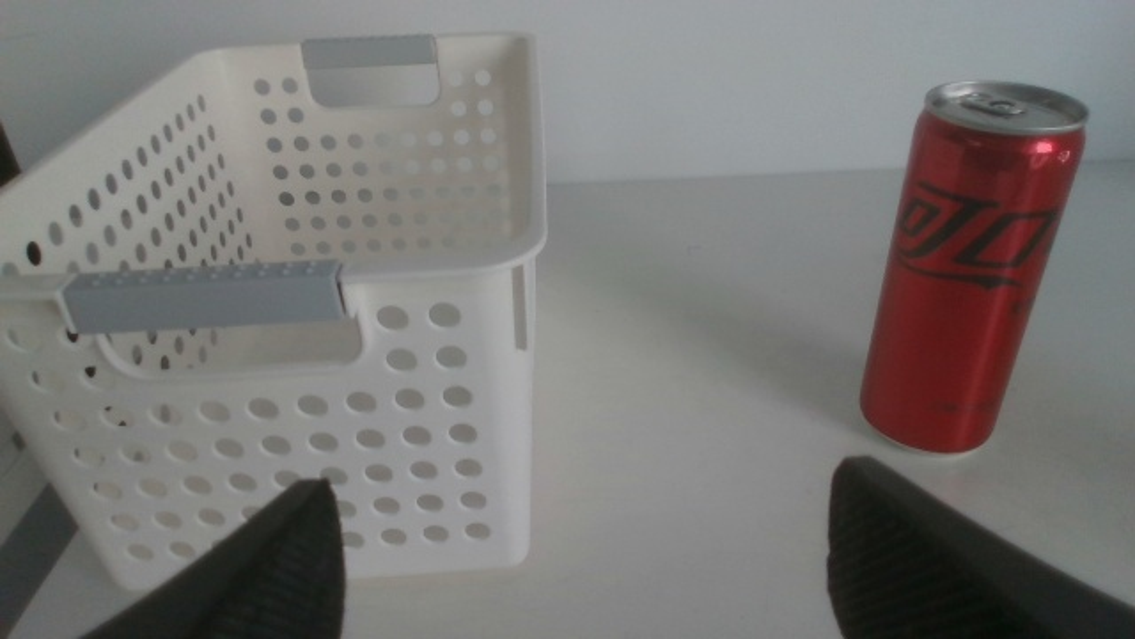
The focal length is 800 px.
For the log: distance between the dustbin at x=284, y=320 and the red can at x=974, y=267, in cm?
approximately 23.4 centimetres

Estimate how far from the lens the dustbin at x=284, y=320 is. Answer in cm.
approximately 22.7 centimetres

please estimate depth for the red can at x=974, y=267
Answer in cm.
approximately 28.9 centimetres

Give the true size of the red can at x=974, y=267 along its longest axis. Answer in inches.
approximately 5.9 inches

